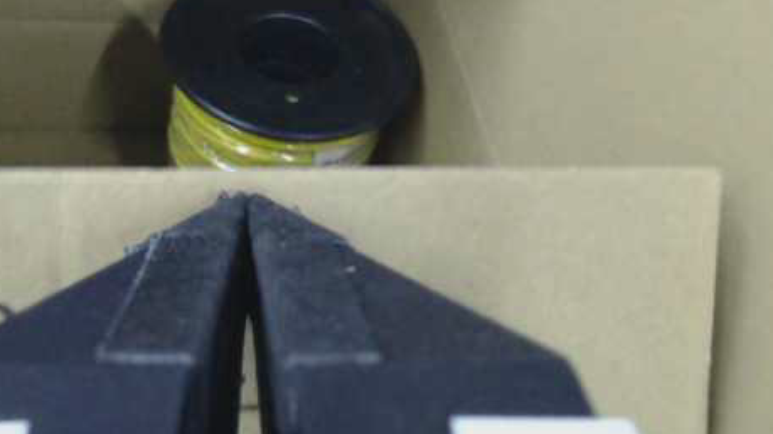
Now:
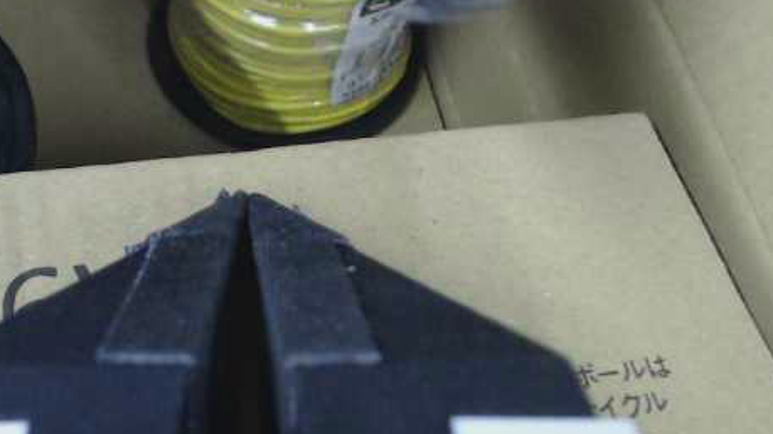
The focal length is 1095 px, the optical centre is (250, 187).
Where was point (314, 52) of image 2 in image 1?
hidden
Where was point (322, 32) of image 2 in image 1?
hidden
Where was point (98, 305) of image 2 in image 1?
on the gripper
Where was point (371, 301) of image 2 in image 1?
on the gripper
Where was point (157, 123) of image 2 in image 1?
hidden
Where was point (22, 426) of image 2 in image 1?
on the gripper
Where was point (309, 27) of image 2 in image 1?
hidden
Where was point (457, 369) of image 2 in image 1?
on the gripper
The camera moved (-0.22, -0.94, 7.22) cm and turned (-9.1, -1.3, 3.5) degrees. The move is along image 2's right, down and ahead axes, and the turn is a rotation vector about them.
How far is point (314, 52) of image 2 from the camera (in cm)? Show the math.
Same point in image 1: hidden, so can't triangulate
Depth by eye ≈ 27.5 cm
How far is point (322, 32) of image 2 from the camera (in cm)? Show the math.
Same point in image 1: hidden, so can't triangulate
Depth by eye ≈ 26.9 cm
